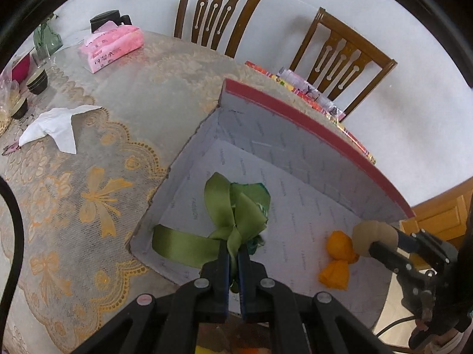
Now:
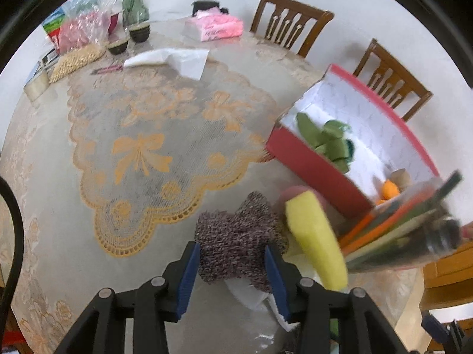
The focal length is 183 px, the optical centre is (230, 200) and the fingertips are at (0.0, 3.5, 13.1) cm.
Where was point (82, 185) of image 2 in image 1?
[27, 303]
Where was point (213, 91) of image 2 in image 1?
[88, 170]
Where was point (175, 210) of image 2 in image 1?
[90, 329]
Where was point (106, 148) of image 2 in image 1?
[27, 268]
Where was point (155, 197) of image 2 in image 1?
[73, 318]
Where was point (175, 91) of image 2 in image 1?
[56, 182]
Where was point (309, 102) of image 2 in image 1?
[209, 141]
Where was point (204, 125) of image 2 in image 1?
[83, 234]
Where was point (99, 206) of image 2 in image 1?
[46, 323]
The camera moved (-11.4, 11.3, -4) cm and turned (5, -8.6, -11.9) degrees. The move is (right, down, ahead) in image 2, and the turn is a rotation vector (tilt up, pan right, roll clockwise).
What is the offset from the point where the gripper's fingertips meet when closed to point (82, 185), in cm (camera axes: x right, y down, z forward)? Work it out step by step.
Match in image 1: (27, 303)
Lens distortion: too large to triangulate
Estimated depth ≈ 16.5 cm
Right of the camera ≈ -17.6 cm
Down from the camera ≈ -1.8 cm
From the fingertips = (right, down, depth) − fingertips = (-17.6, -1.8, 16.5) − (0.0, 3.5, 13.1) = (-17.6, -5.3, 3.4) cm
Between the fingers? no
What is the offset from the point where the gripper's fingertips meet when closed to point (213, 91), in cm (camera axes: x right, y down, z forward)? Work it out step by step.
Match in image 1: (88, 170)
Lens distortion: too large to triangulate
Estimated depth ≈ 24.4 cm
Right of the camera ≈ -2.6 cm
Down from the camera ≈ -16.6 cm
From the fingertips = (right, down, depth) − fingertips = (-2.6, -16.6, 24.4) − (0.0, 3.5, 13.1) = (-2.6, -20.1, 11.3) cm
Between the fingers? no
